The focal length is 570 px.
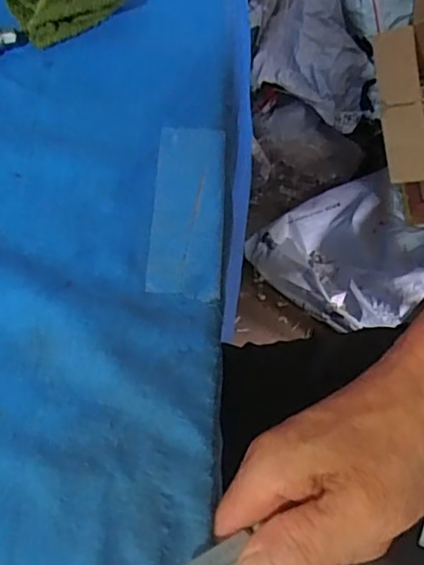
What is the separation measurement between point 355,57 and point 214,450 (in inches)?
34.25

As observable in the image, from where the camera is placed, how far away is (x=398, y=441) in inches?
9.43

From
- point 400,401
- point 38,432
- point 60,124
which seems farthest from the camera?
point 60,124

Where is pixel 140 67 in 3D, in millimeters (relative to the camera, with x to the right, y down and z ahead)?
(-49, -147, 387)

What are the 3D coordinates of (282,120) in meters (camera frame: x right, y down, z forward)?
(0.121, -0.277, 0.976)

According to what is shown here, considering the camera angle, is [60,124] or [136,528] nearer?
[136,528]

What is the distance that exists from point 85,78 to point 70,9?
46 mm

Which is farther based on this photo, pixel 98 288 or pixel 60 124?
pixel 60 124

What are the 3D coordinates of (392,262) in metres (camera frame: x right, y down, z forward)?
(0.294, -0.032, 0.943)

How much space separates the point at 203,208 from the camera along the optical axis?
337 mm

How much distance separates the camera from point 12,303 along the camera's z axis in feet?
1.021

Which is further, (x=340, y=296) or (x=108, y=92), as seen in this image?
(x=340, y=296)

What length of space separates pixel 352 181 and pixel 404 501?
33.91 inches

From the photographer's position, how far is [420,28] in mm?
926

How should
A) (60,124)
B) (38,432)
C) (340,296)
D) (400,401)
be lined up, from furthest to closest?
1. (340,296)
2. (60,124)
3. (38,432)
4. (400,401)

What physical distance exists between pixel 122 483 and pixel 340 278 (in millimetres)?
758

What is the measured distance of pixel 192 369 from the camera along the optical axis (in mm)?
300

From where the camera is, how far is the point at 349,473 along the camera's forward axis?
24.0cm

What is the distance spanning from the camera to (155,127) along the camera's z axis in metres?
0.364

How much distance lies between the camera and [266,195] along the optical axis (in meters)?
1.067

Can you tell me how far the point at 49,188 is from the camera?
1.133ft

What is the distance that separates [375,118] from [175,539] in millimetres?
853

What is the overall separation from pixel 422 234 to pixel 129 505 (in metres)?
0.828
